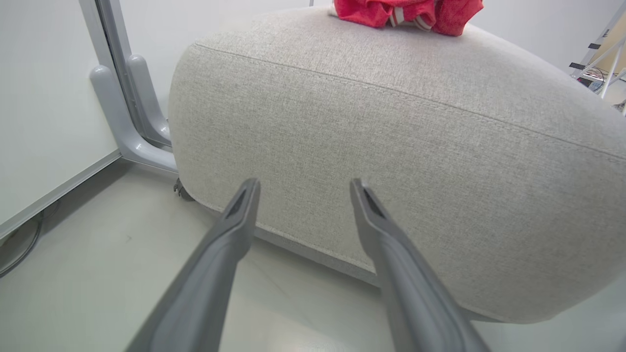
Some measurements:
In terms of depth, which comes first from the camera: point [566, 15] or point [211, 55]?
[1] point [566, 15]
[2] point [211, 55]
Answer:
[2]
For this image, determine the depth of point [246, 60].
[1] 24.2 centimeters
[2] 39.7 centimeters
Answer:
[1]
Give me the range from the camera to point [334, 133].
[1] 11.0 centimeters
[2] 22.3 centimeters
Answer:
[2]
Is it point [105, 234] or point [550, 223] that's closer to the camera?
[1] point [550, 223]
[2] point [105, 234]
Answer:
[1]
